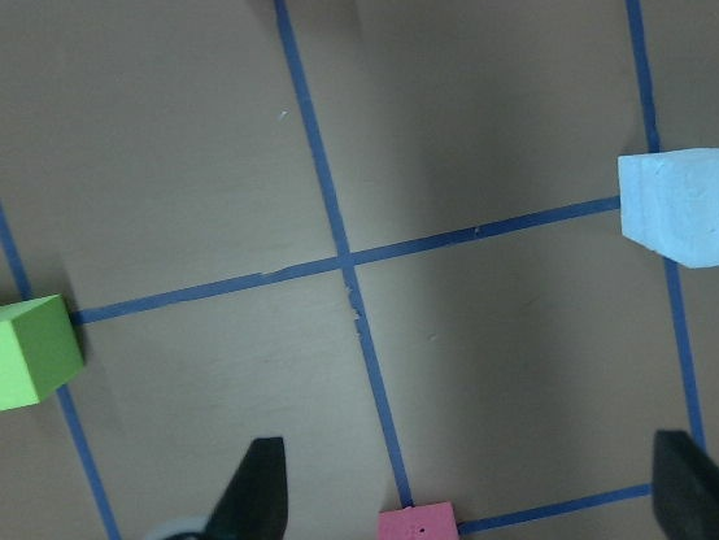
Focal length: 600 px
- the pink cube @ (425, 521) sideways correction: Left 1.0 cm
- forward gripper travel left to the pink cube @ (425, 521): 28.8 cm
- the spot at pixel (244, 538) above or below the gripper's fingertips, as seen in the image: Below
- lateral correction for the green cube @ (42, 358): Left
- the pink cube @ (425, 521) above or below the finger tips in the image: Below
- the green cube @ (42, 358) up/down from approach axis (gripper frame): Down 6.2 cm
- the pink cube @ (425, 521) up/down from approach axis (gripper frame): Down 20.3 cm
